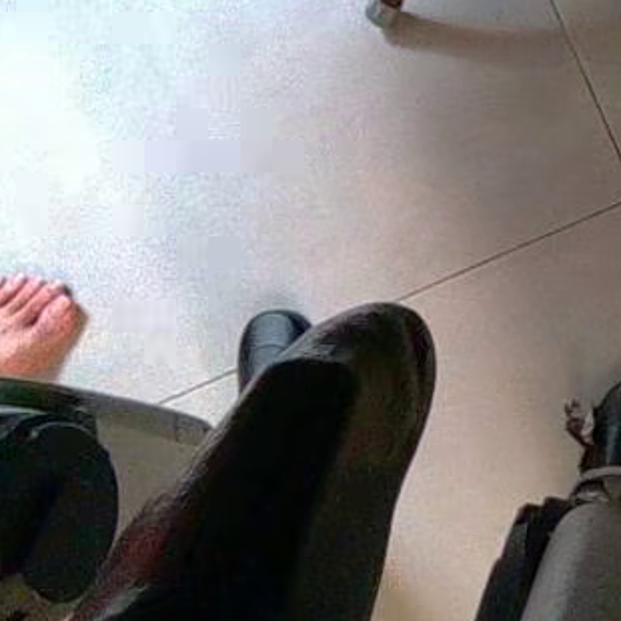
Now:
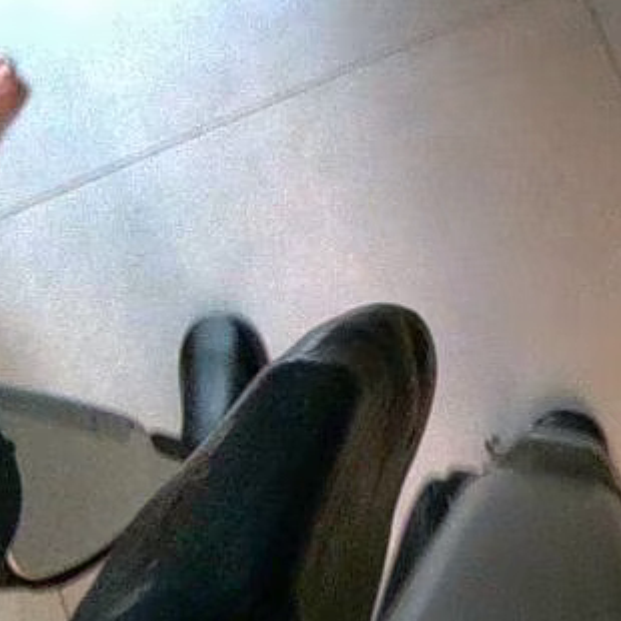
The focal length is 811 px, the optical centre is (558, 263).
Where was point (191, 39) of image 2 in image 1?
[239, 258]
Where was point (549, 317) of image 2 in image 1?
hidden
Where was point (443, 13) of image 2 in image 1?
[495, 234]
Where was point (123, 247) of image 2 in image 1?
hidden
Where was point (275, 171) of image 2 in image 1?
hidden
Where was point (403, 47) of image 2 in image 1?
[454, 271]
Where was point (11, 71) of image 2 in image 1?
[64, 288]
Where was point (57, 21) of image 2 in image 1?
[105, 236]
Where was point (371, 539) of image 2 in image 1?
on the gripper
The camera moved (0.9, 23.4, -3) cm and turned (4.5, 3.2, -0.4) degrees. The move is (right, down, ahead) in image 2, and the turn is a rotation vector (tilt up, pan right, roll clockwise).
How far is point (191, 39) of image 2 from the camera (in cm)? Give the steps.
In image 1: (239, 258)
Lens distortion: small
Corrected for the turn = (239, 258) rotated by (-4.5, -3.2, 0.4) degrees = (184, 320)
Shift in y = 320 - 39 = 281 px
Pixels from centre = 320 - 263 = 57 px
Depth = (focal length * move down - pixels from centre * move ahead) / shift = (811 * 23.4 - 57 * (-3)) / 281 = (18977.4 - (-171)) / 281 = 19148.4 / 281 = 68.1 cm
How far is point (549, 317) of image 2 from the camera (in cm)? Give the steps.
In image 1: hidden, so can't triangulate
Depth ≈ 64.6 cm
